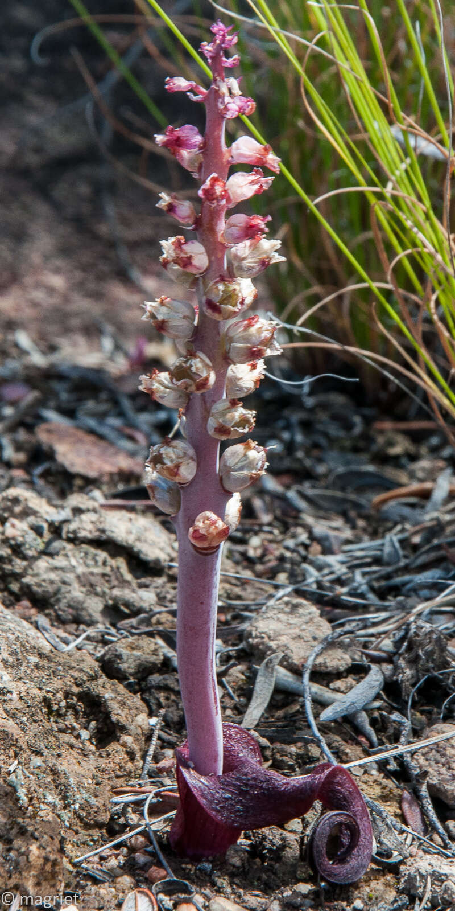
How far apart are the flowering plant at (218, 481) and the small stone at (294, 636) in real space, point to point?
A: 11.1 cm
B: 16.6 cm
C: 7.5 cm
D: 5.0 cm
C
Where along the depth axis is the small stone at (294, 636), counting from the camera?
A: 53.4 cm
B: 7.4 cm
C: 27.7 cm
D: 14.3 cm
C
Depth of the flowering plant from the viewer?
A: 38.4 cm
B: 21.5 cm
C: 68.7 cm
B
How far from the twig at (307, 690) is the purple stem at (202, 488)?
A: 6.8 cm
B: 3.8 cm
A
